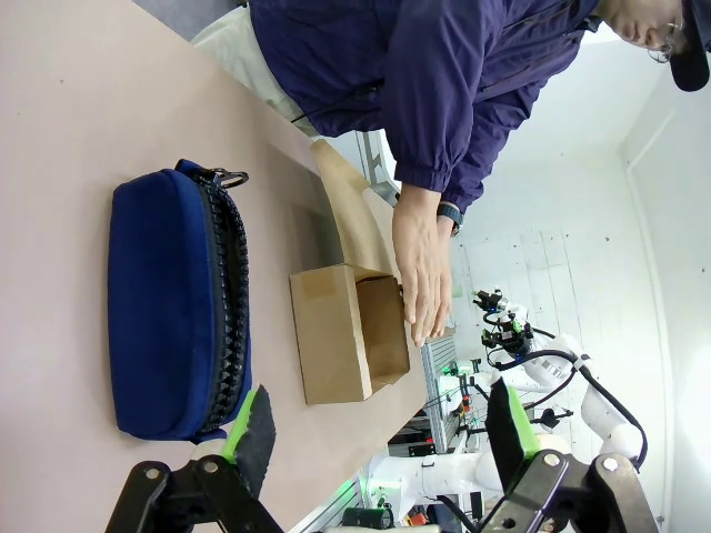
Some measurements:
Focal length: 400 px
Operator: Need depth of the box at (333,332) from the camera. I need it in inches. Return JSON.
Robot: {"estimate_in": 20.6}
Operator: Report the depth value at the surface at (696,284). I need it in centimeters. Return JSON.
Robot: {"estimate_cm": 220.3}
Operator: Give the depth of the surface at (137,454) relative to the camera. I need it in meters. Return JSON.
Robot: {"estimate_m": 0.266}
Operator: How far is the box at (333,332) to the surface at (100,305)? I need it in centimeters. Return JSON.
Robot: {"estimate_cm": 31.1}
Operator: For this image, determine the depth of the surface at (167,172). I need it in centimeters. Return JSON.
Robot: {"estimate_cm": 27.4}
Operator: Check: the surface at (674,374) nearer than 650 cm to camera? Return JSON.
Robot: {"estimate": true}
